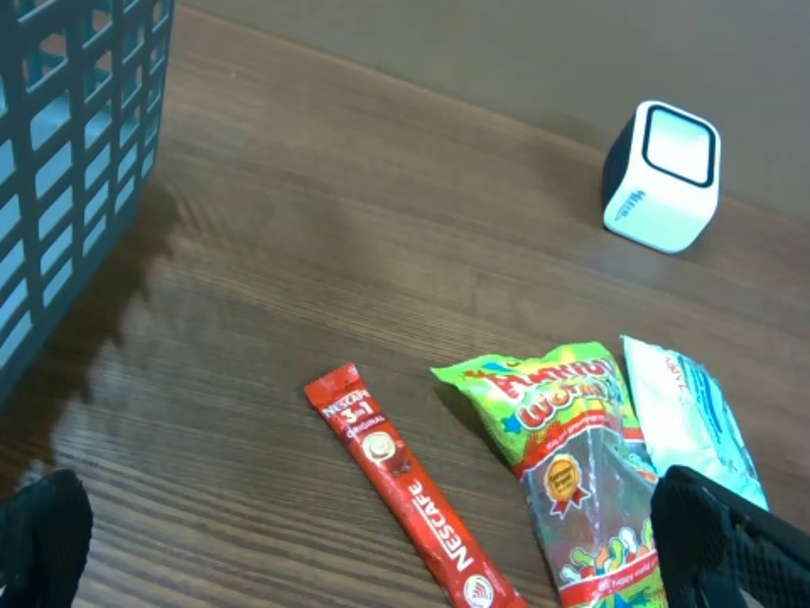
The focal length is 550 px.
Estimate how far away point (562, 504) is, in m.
0.285
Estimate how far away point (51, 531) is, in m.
0.082
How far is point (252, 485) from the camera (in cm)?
27.6
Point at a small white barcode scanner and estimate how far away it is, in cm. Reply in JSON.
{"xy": [664, 161], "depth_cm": 49.6}
